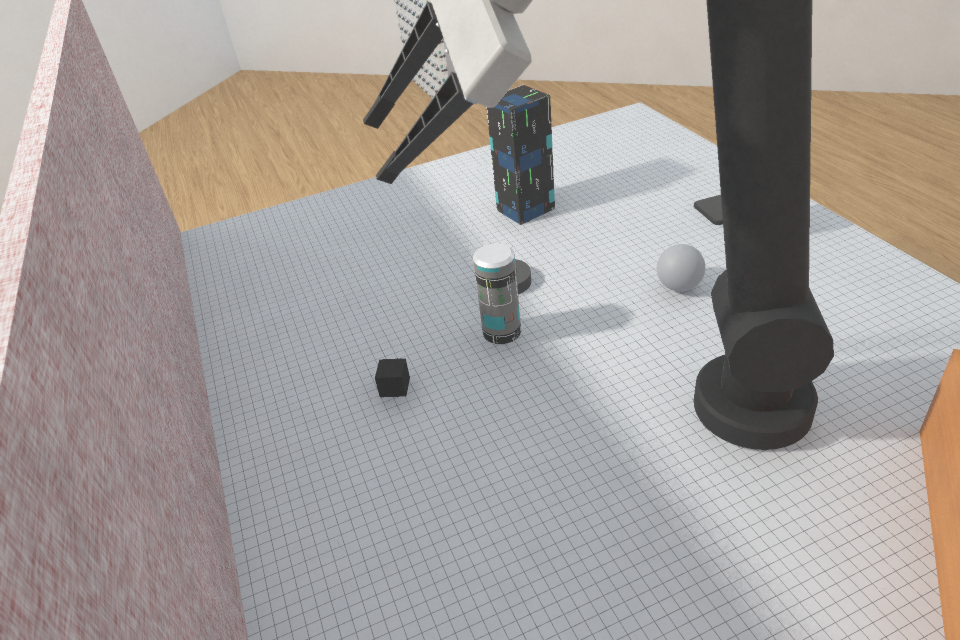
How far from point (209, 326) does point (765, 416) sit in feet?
2.55

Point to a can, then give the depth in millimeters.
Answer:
(497,293), 902 millimeters

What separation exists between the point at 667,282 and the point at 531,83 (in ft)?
9.91

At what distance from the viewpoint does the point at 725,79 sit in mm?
570

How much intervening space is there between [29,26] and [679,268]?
11.105 feet

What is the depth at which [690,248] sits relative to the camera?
3.214 feet

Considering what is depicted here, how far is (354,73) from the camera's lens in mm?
4163

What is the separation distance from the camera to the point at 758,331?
688 mm

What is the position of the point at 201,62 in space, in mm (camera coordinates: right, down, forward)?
(-1617, -1495, 4126)

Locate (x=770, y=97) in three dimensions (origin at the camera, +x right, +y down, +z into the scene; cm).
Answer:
(22.9, -17.6, 56.0)

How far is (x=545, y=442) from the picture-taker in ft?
2.69

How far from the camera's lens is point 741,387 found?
76.9 cm

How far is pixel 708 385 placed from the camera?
81.6 centimetres

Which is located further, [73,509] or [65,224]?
[65,224]

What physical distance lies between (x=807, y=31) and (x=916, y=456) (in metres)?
0.47

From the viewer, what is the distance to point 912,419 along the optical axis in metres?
0.79

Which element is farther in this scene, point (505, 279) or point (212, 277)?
point (212, 277)

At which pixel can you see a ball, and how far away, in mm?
(681, 267), 968 mm

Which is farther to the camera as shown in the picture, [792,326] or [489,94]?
[792,326]
